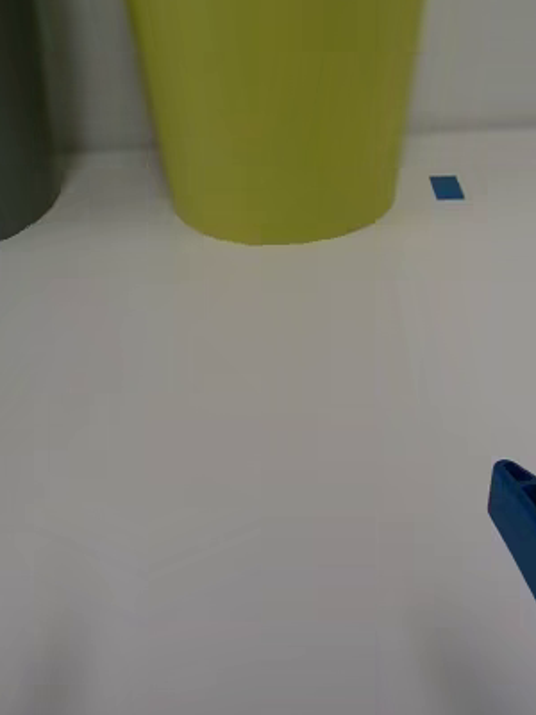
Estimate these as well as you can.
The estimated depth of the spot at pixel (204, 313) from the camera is 0.376m.
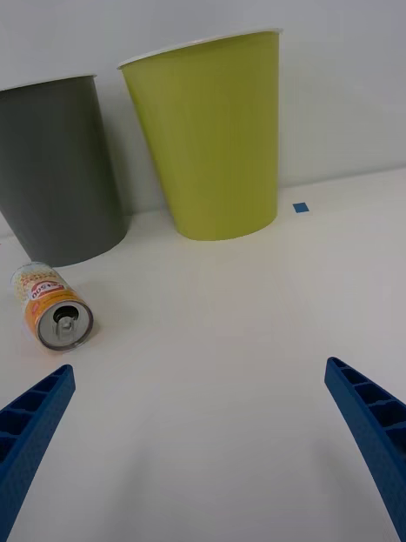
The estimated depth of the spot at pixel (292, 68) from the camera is 0.512m.
